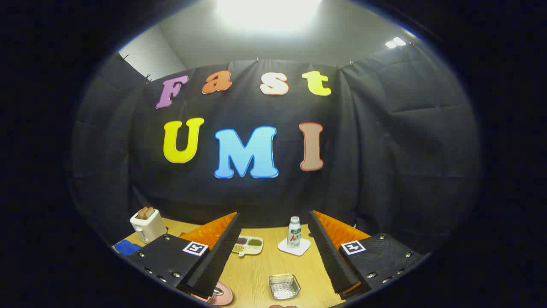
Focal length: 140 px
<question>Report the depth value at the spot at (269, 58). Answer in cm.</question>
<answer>75.3 cm</answer>
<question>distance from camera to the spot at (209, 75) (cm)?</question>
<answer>70.0 cm</answer>
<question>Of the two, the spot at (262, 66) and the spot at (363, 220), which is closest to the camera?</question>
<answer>the spot at (363, 220)</answer>
